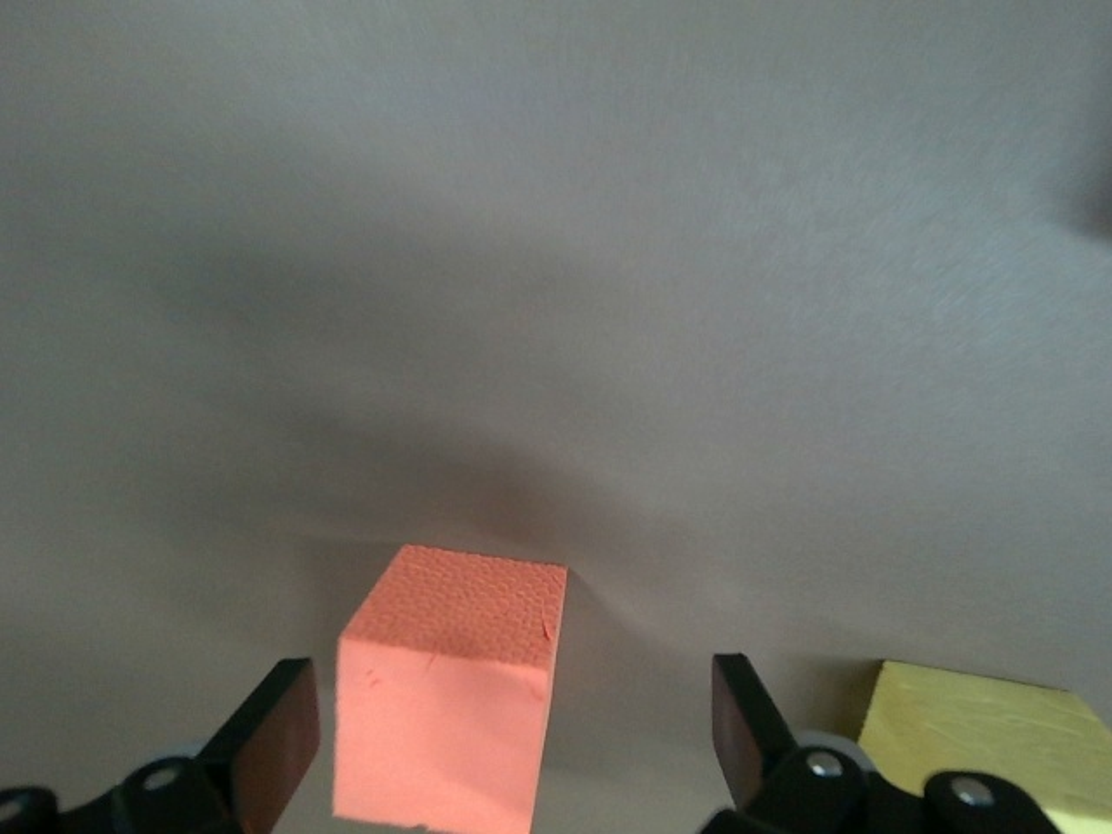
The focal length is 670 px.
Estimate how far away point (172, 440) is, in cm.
23.8
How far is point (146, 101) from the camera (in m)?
0.208
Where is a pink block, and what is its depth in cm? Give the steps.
Position in the image: (445, 664)
Edges: (338, 676), (550, 705)
Apparent span = sqrt((550 - 338)^2 + (705 - 676)^2) = 214 px
Physical span ≈ 5.8 cm
Depth = focal length * physical span / apparent span = 670 * 5.8 / 214 = 18.2 cm
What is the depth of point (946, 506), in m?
0.216
